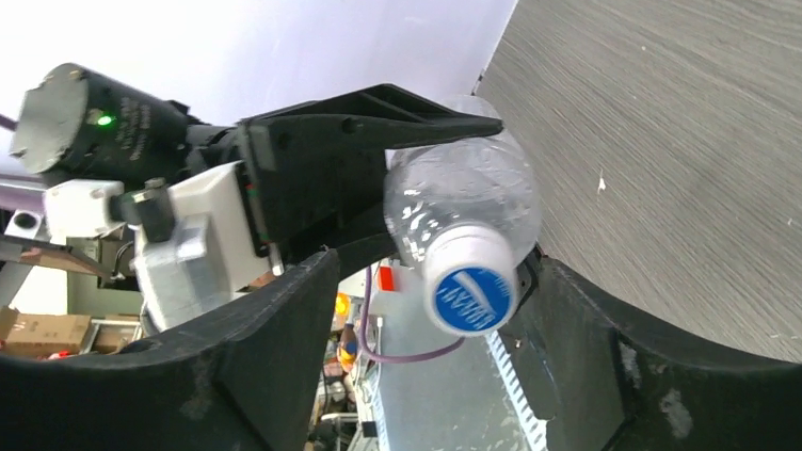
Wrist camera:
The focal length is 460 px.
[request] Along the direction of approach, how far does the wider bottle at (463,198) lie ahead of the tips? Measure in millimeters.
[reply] 38 mm
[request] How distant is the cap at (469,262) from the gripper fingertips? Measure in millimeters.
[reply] 14 mm
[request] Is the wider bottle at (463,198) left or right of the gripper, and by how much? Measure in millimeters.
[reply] 10 mm right
